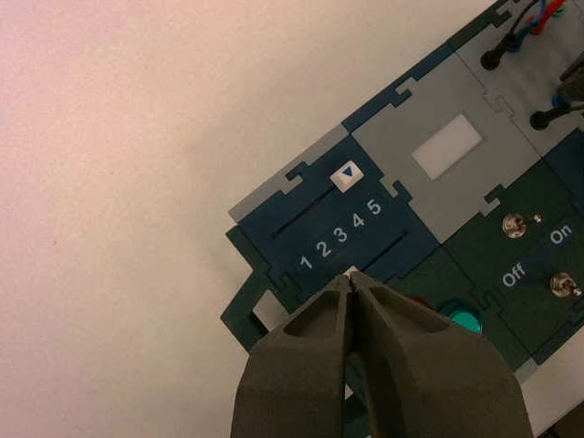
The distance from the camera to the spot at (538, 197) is 27 cm.
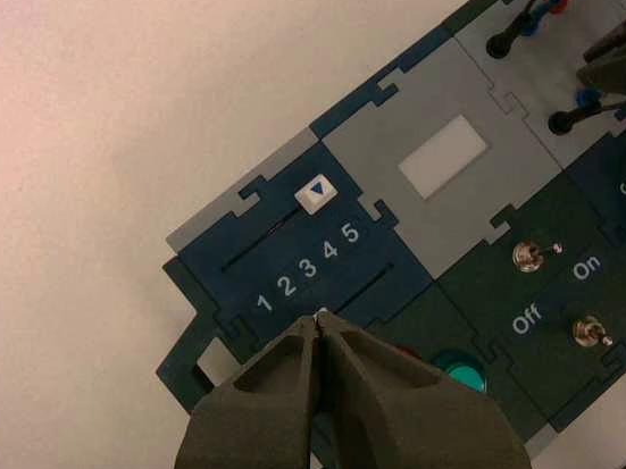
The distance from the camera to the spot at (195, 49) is 36 cm.
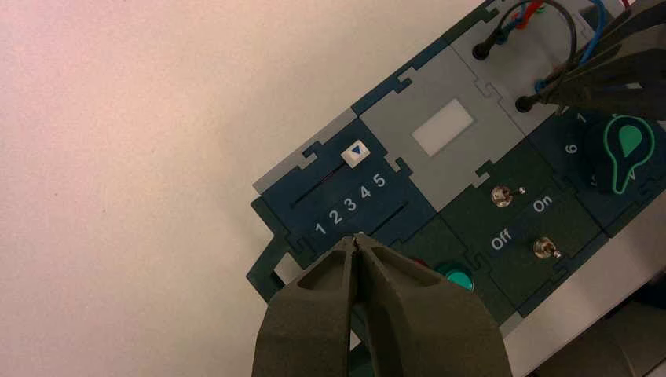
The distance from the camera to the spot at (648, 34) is 18 cm.
